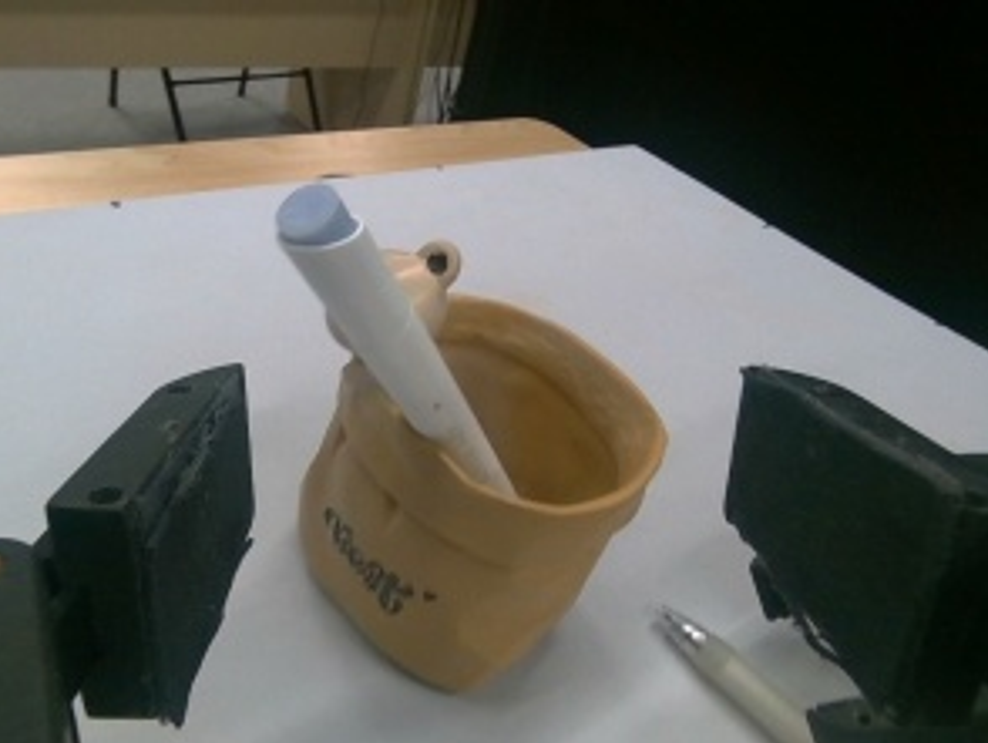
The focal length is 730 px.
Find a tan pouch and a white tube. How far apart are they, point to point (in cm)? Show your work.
Tan pouch: pixel (455, 563), depth ~ 16.2 cm
White tube: pixel (324, 240), depth ~ 10.6 cm
Difference across the image ~ 6.3 cm
Depth difference = 16.2 - 10.6 = 5.6 cm
Total distance = sqrt(difference across the image**2 + depth difference**2) = sqrt(6.3**2 + 5.6**2) = 8.4 cm
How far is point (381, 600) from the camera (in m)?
0.18
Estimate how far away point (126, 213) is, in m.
0.34
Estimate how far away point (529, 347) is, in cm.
20.3
